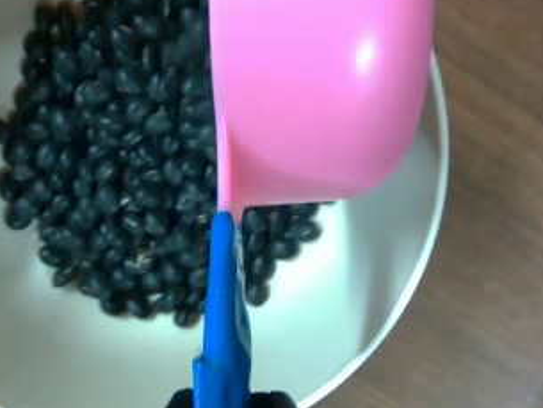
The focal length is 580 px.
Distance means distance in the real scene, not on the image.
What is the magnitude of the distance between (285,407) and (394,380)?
7.81 inches

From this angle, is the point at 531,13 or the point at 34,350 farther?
the point at 531,13

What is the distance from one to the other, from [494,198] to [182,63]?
0.496 ft

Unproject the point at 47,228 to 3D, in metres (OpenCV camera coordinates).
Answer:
(-0.084, 0.009, 0.212)

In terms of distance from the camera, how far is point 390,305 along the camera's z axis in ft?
0.53

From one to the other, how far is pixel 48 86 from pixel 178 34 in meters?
0.05

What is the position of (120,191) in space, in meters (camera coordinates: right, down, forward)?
(-0.054, -0.004, 0.202)

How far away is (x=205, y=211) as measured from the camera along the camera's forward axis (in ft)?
0.67

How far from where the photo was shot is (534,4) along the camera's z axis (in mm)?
254

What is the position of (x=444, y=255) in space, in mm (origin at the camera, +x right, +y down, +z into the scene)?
(77, 23, 263)

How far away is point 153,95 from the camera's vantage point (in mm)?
195

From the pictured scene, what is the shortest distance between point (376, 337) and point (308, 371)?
0.03 metres

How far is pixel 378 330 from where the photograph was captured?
16.1 cm

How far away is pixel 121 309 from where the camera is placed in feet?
0.71

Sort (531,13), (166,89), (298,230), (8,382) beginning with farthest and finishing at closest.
1. (531,13)
2. (298,230)
3. (166,89)
4. (8,382)

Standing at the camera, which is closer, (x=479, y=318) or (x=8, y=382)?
(x=8, y=382)

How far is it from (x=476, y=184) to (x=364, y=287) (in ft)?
0.34

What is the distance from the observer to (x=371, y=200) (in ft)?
0.65

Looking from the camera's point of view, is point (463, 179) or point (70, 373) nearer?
point (70, 373)

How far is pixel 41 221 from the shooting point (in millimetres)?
213

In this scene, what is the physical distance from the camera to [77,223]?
20.6 centimetres

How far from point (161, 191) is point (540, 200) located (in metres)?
0.17

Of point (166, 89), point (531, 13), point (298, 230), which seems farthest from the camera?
point (531, 13)
